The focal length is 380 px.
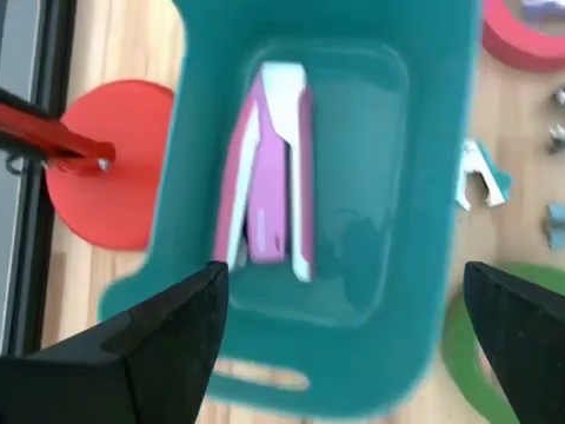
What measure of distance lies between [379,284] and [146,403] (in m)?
0.253

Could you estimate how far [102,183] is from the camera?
33.1cm

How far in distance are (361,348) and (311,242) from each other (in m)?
0.084

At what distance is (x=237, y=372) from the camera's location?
316 millimetres

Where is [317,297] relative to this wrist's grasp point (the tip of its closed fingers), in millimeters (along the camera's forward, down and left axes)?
(197, 48, -8)

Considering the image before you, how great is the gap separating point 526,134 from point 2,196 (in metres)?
0.455

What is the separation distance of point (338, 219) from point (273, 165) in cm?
6.9

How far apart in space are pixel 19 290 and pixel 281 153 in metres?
0.262

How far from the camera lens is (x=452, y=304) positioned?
281 millimetres

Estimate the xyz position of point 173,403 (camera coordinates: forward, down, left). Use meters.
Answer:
(0.075, 0.037, 0.021)

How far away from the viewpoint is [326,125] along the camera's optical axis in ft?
1.042

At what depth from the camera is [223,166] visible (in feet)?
1.039

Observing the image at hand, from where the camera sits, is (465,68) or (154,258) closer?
(465,68)

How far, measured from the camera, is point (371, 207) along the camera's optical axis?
0.304m

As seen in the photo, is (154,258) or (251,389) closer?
(251,389)

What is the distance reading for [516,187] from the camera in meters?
0.286

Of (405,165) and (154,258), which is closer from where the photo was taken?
(154,258)

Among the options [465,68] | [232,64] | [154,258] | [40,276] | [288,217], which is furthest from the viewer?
[40,276]

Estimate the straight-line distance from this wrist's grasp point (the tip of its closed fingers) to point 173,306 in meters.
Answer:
0.051

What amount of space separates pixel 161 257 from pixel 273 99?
5.56 inches

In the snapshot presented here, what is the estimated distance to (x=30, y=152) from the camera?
23.8 centimetres

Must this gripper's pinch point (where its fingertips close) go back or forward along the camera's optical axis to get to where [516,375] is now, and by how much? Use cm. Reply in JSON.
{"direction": "back", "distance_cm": 2.9}

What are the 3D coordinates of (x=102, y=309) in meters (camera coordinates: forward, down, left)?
(0.226, 0.056, 0.102)

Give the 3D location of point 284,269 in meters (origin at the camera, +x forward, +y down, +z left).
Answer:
(0.312, 0.046, -0.002)

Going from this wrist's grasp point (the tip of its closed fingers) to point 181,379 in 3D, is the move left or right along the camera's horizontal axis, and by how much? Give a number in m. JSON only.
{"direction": "left", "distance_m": 0.040}

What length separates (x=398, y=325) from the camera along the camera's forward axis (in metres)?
0.232

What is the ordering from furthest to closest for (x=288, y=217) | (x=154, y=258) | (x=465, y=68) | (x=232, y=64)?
1. (x=232, y=64)
2. (x=288, y=217)
3. (x=154, y=258)
4. (x=465, y=68)
